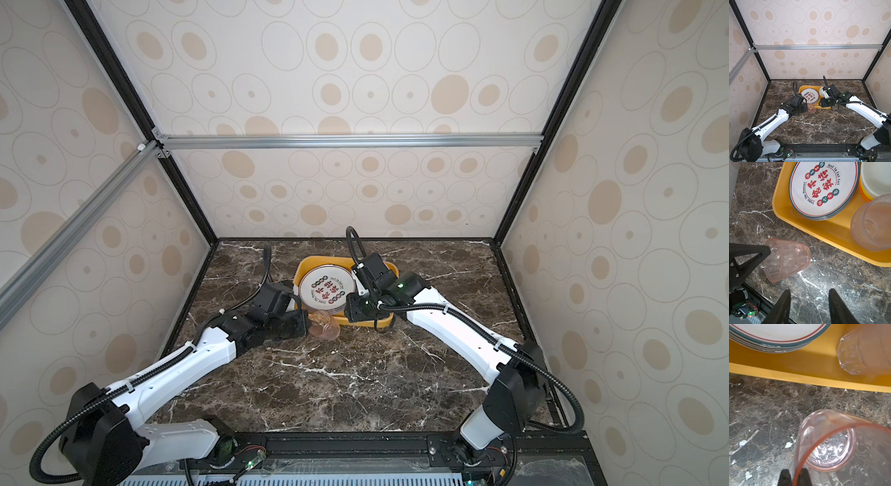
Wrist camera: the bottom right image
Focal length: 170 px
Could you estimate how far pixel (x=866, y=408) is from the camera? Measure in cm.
About 32.4 centimeters

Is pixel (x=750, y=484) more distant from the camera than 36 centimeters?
No

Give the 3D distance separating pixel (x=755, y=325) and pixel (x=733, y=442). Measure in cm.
About 13.6 centimeters

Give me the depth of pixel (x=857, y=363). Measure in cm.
About 25.3 centimeters

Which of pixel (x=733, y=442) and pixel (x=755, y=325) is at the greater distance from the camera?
Pixel (x=733, y=442)

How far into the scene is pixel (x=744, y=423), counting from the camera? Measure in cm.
About 21.6 centimeters

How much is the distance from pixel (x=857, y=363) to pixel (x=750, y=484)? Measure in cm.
About 21.3 centimeters

